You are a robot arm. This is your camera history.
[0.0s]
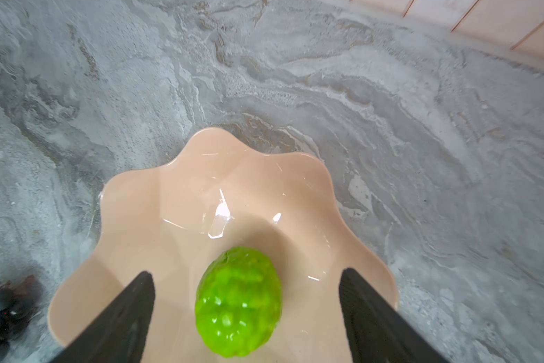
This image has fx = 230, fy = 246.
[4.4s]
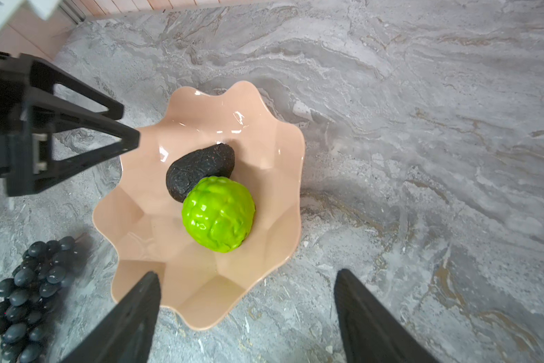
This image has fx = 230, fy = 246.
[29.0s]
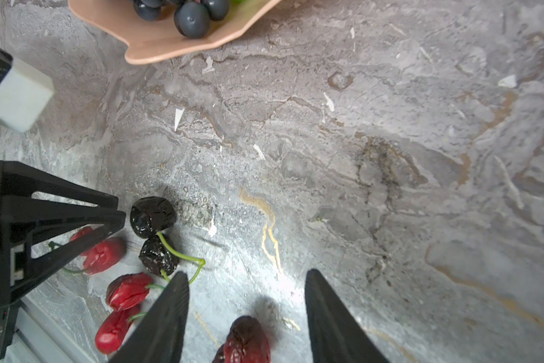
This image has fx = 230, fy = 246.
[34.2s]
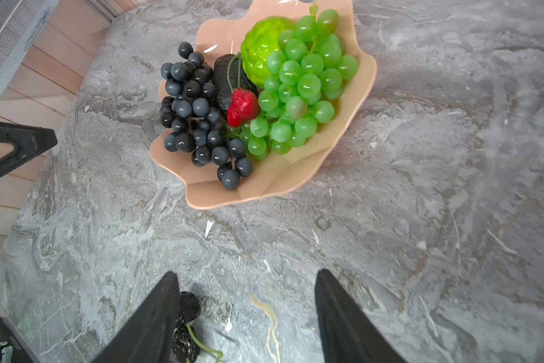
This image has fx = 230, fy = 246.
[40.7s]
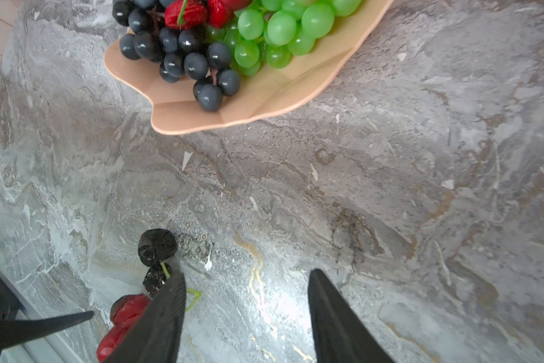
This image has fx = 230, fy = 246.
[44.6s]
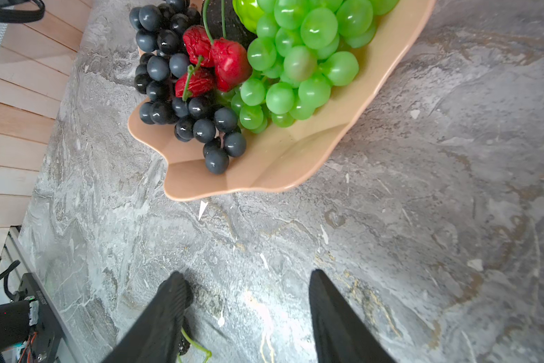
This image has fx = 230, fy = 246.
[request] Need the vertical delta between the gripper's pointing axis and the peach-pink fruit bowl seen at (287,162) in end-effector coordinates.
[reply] Up by 1.6 centimetres
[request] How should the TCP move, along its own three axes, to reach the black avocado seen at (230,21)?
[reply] Left by 0.9 centimetres, up by 9.0 centimetres, forward by 16.1 centimetres
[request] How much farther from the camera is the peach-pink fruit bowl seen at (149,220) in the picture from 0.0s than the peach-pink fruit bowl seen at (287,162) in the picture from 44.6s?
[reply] 8.4 centimetres
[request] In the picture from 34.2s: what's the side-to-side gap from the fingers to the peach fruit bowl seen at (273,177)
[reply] Right by 3.0 centimetres
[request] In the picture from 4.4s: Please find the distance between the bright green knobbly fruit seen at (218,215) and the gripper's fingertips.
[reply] 12.8 centimetres
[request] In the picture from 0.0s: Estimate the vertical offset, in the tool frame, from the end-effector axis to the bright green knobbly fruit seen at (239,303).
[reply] Down by 7.4 centimetres
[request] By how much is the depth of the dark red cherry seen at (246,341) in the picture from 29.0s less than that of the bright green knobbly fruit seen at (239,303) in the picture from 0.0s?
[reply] 3.4 centimetres
